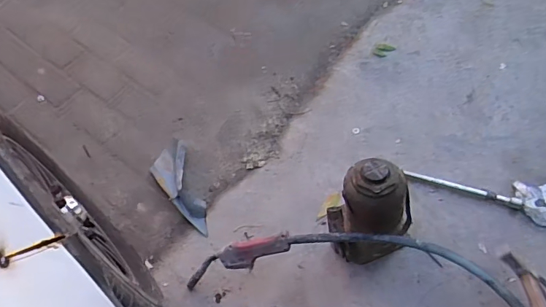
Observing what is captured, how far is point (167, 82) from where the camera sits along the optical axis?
1.207m

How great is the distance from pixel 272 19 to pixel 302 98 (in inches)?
12.18

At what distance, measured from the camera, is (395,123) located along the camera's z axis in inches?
43.73

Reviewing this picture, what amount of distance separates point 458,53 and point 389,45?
0.177 m

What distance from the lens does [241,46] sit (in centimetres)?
127.6

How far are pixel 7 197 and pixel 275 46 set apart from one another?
1.012 m

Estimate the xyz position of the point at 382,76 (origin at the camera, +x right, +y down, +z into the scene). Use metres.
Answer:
(0.292, -0.210, 1.201)

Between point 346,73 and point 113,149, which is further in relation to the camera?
point 346,73

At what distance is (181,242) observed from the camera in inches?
39.21

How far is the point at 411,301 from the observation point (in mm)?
858

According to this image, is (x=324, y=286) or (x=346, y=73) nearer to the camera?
(x=324, y=286)

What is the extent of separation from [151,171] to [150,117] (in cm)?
16.5

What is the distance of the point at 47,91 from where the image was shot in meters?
1.200

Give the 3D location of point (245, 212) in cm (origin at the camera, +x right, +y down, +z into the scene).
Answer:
(-6.5, 13.8, 101.9)

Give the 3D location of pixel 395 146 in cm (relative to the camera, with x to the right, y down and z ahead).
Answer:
(28.8, -1.8, 106.2)

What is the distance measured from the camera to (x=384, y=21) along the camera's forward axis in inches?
51.42

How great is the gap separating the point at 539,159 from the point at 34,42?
1.379 m

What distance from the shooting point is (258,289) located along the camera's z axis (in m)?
0.919

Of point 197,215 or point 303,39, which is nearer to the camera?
point 197,215

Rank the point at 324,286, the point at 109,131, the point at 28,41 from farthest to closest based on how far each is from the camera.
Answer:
the point at 28,41 > the point at 109,131 > the point at 324,286

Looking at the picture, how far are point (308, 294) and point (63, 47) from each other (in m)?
1.001

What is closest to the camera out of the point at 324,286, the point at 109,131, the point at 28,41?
the point at 324,286

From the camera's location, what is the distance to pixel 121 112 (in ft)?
3.781
